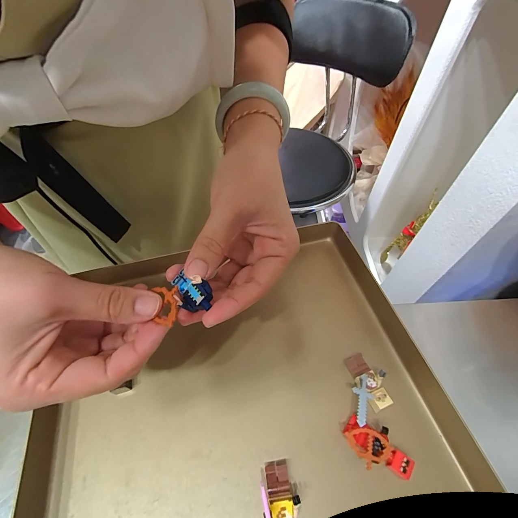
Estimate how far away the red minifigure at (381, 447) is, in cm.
18.7
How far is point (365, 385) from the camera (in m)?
0.197
